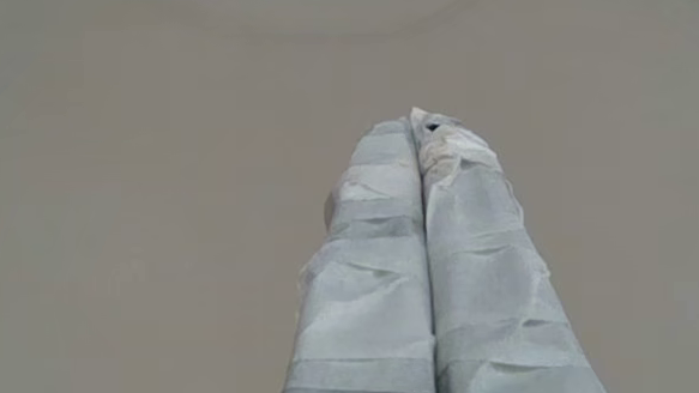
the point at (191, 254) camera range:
268mm
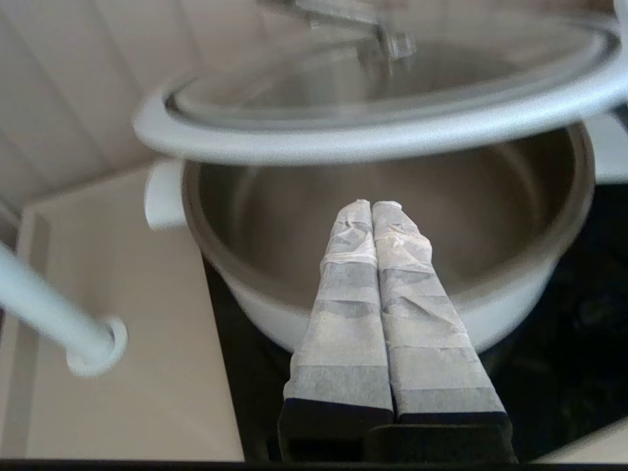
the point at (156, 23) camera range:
469mm
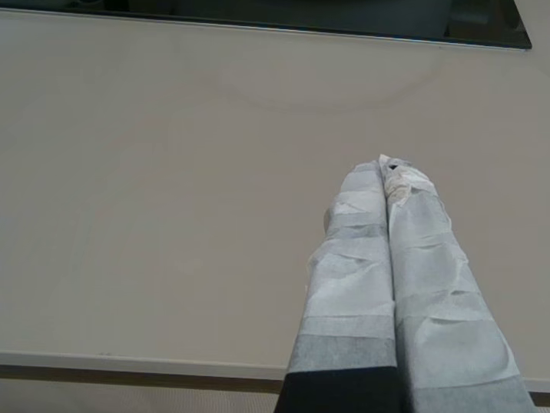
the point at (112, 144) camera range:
323mm
